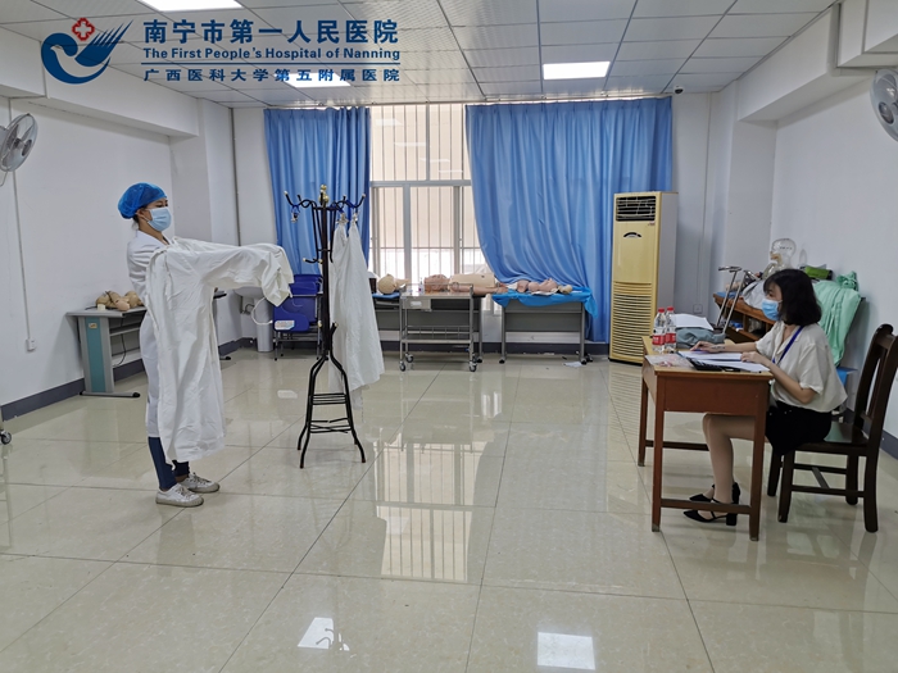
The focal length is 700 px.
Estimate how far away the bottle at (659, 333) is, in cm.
370.9
